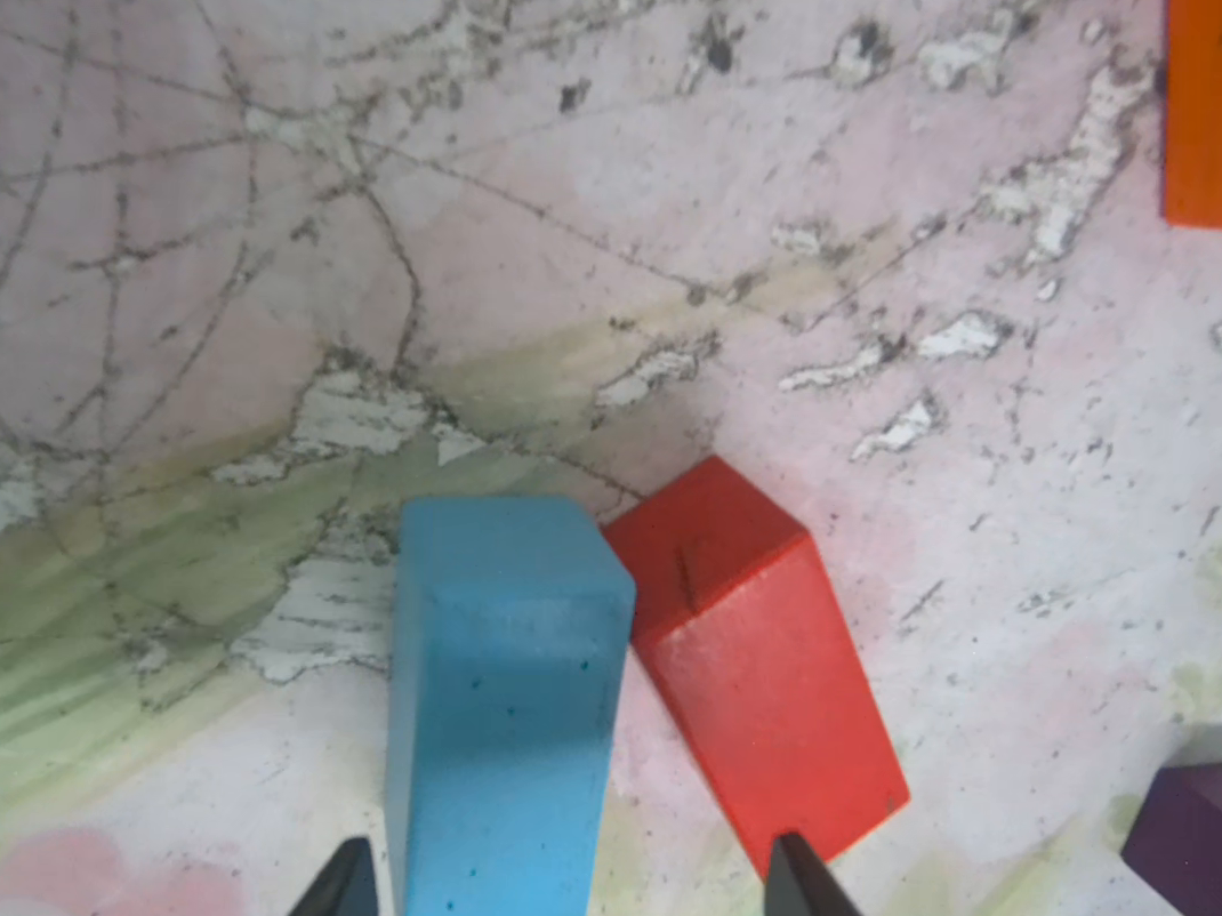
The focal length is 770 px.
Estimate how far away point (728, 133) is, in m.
0.116
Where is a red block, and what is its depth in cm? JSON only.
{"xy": [744, 643], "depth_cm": 10.9}
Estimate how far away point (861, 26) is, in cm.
11.7
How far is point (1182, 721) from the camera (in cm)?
20.3
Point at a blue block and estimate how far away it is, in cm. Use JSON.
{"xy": [515, 591], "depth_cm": 9.7}
